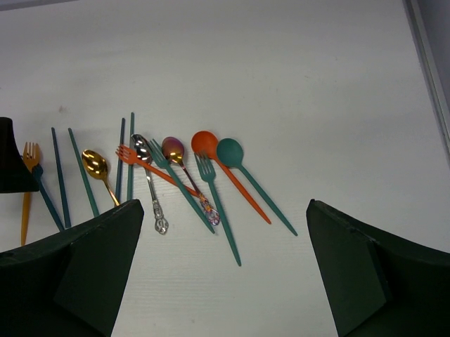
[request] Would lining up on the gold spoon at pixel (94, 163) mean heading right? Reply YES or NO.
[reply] NO.
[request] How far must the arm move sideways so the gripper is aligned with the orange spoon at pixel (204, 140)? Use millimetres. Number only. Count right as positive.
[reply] -30
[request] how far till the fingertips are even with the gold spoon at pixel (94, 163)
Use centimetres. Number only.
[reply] 20.9
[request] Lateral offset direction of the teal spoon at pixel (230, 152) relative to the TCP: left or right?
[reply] right
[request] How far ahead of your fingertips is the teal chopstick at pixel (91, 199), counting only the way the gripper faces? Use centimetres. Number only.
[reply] 16.4
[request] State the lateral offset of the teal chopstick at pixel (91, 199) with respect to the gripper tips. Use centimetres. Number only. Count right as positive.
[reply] -20.9
